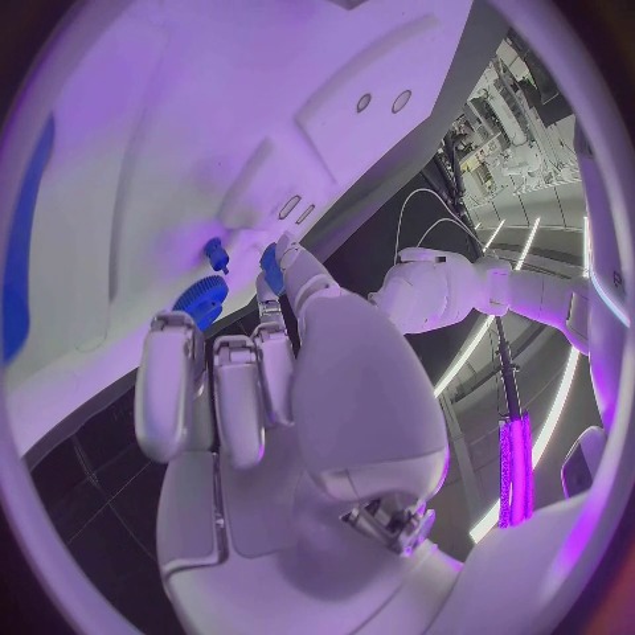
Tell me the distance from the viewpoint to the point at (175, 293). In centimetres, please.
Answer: 12
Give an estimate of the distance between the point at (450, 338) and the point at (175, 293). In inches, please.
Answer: 58
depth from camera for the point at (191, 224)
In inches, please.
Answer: 3
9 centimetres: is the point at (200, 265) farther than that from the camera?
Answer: Yep
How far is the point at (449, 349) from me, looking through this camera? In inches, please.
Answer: 43
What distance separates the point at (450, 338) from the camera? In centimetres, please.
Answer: 107
